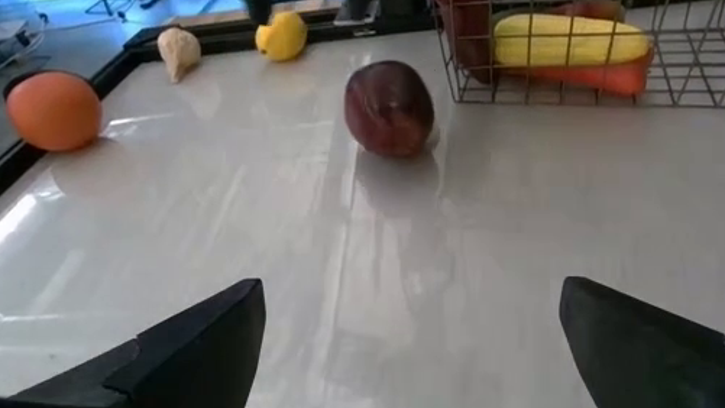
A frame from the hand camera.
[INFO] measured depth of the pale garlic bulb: 55 cm
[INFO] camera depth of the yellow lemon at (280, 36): 53 cm
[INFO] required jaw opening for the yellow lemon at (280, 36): 6 cm
